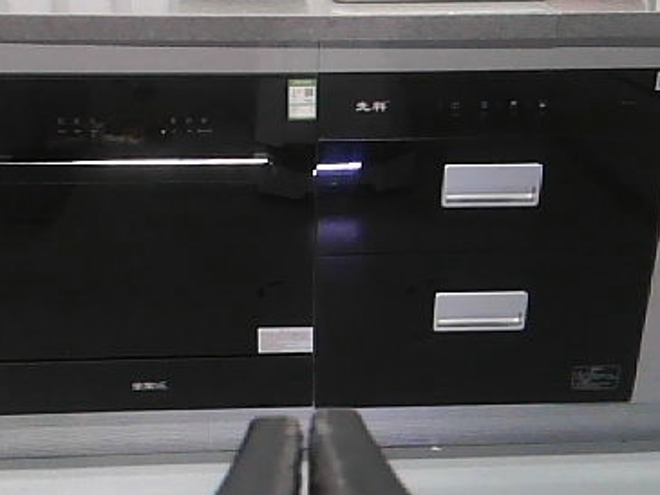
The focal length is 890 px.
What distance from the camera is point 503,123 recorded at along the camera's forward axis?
4.811ft

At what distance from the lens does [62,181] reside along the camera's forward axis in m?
1.423

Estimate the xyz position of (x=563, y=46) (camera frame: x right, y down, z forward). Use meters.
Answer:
(0.364, -0.316, 1.420)

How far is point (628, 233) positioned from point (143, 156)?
0.830 metres

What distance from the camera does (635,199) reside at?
1.538 m

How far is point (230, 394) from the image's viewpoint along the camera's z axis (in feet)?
5.327

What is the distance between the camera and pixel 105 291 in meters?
1.511

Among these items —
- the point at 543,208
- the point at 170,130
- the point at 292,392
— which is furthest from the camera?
the point at 292,392

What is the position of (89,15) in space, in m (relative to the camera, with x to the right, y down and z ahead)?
(-0.361, -0.350, 1.339)

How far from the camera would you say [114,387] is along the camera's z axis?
5.222ft

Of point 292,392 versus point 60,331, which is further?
point 292,392

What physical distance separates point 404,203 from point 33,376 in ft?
2.349

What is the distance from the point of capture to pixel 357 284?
1560 millimetres

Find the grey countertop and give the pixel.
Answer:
(13,4)

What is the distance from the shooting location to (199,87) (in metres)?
1.399

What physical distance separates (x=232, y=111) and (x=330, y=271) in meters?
0.328

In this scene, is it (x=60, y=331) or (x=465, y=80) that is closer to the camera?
(x=465, y=80)

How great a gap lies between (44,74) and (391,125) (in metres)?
0.549
